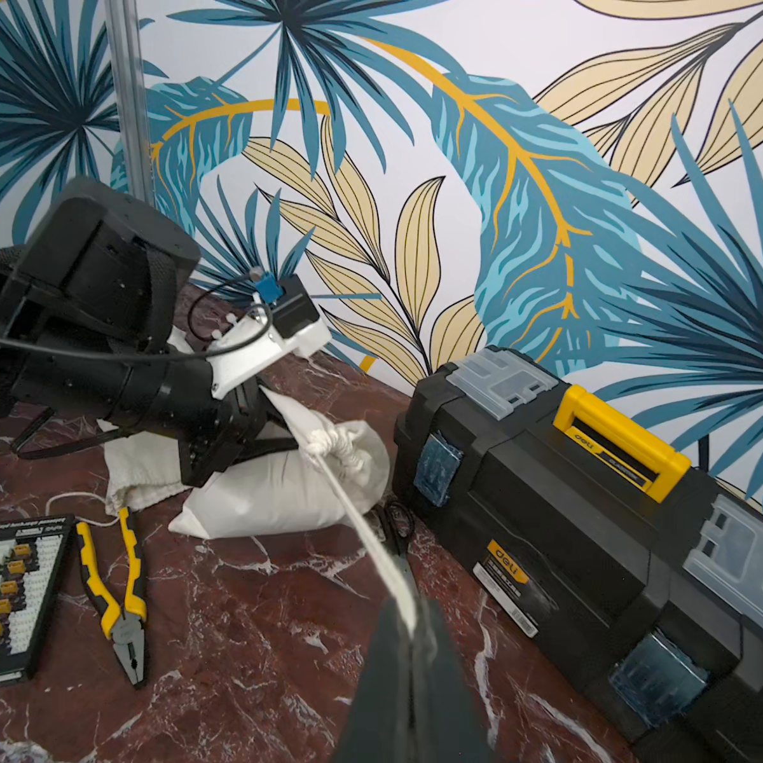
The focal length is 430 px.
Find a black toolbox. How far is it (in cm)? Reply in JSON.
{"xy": [666, 594], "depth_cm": 34.6}
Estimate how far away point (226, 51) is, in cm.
66.4
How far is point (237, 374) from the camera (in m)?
0.301
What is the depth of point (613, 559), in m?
0.368
